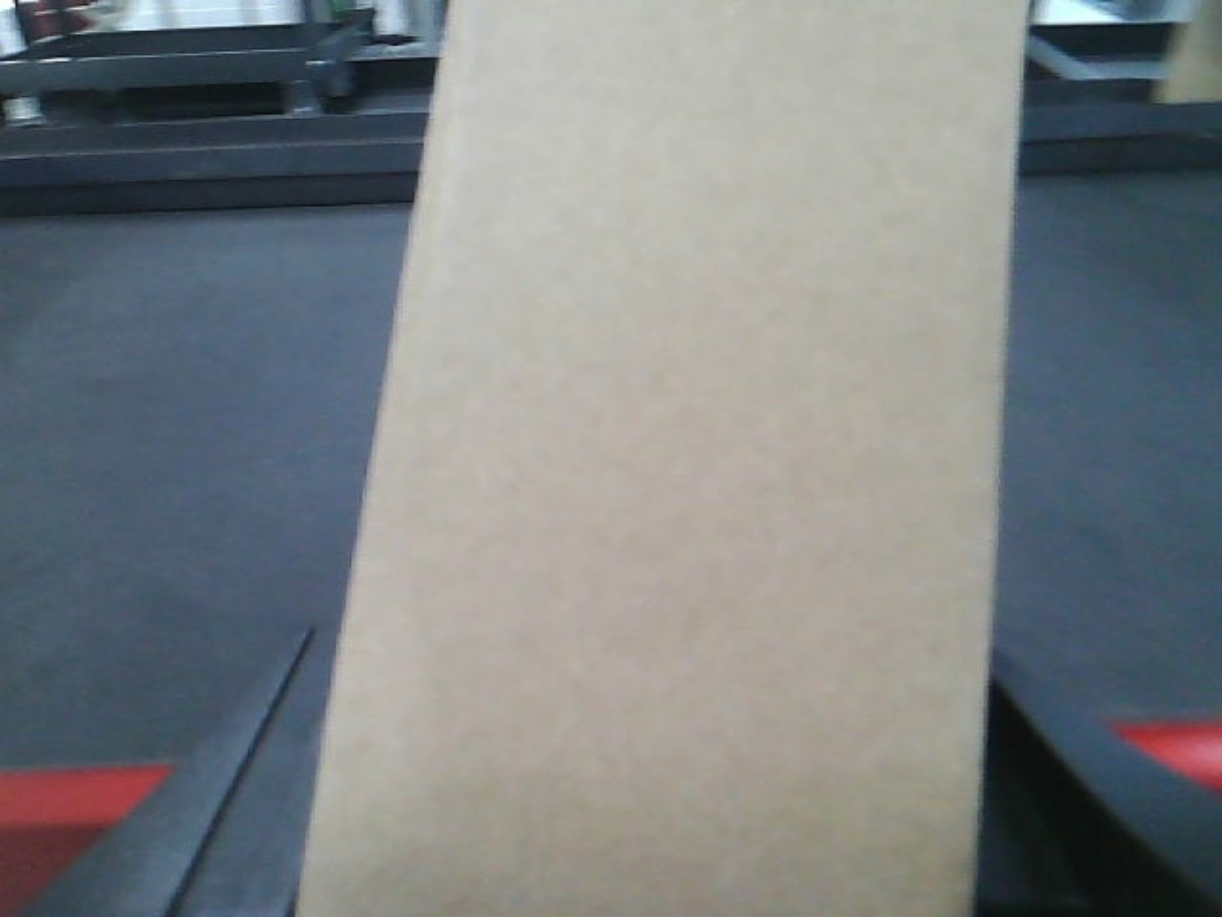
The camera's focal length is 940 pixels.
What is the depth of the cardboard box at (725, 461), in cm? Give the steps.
True size ≈ 5.4 cm
Opposite edges: (376, 441), (997, 478)
Size in the image = sqrt((997 - 376)^2 + (478 - 441)^2) = 622 px
Depth = focal length * true size / size in the image = 940 * 5.4 / 622 = 8.2 cm
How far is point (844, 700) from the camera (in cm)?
7.8
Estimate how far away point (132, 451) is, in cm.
72.4
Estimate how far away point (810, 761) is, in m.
0.078
